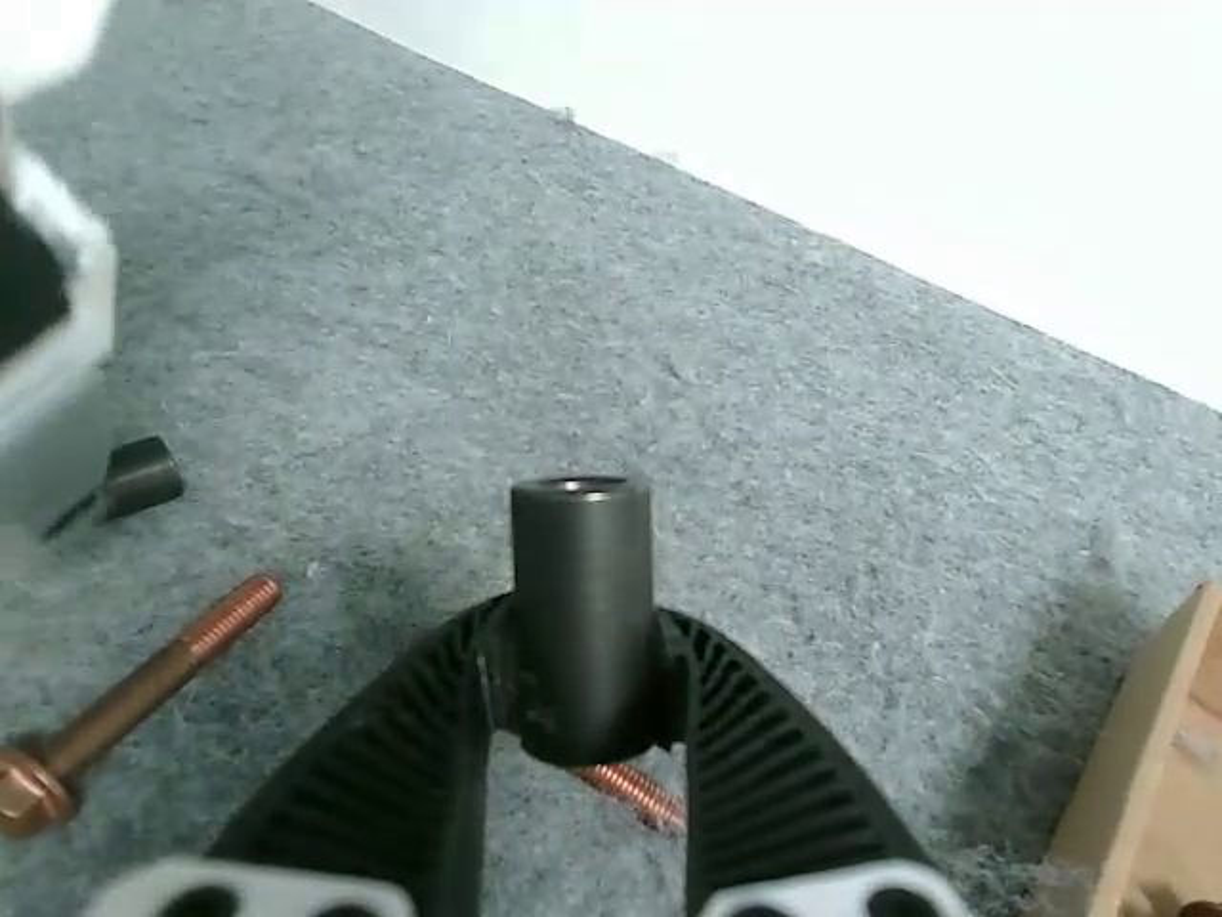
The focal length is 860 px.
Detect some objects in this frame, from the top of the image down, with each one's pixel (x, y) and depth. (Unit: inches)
black cylindrical part: [144, 474], 8.7 in
black cylindrical part: [585, 625], 4.6 in
copper bolt: [41, 778], 6.5 in
copper bolt: [655, 807], 7.8 in
cardboard box: [1142, 820], 7.3 in

